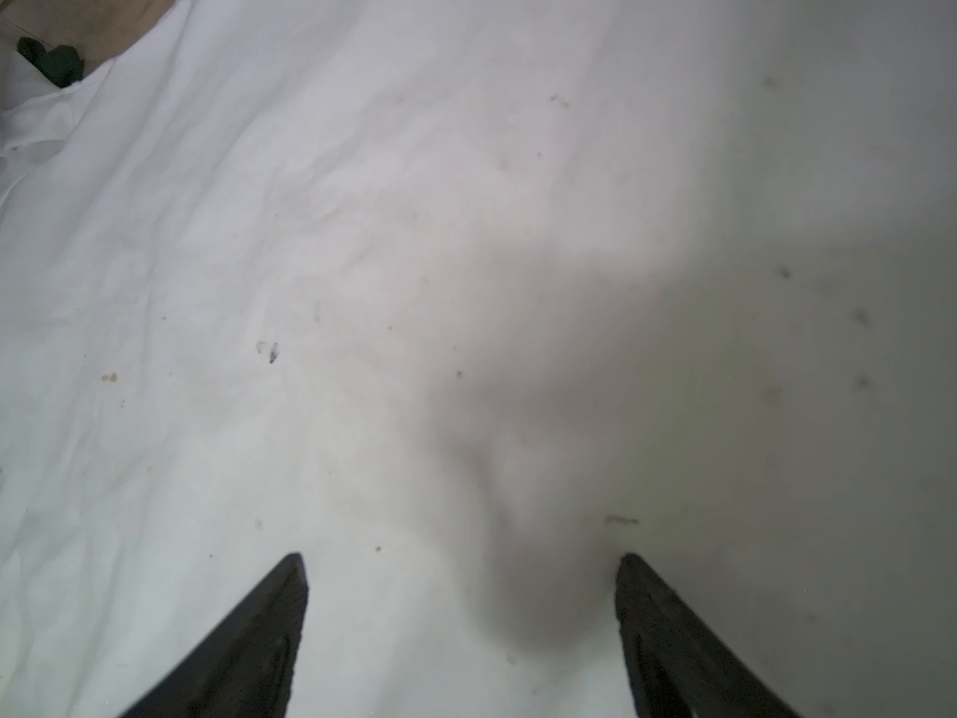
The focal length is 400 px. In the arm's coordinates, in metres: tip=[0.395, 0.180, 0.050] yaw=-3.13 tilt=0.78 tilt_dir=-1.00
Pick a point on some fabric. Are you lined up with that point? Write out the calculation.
Fabric: pixel (466, 297)
Going straight down, the gripper lands at: (507, 550)
Error right in the image: about -0.010 m
Error up in the image: about 0.074 m
Image right, in the arm's axes = (cos(yaw), sin(yaw)) = (cos(-3.13), sin(-3.13)) = (-1.000, -0.012)
Image up, in the arm's axes = (-sin(yaw), cos(yaw)) = (0.012, -1.000)
Move = error right * image right + error up * image up = -0.010 * (-1.000, -0.012) + 0.074 * (0.012, -1.000) = (0.011, -0.074) m
Target = tip + move = (0.395, 0.180) + (0.011, -0.074) = (0.406, 0.106) m
Distance to move = sqrt(0.011^2 + (-0.074)^2) = 0.075 m
Lined up (within 0.02 m)? 0.075 >= 0.02, so no
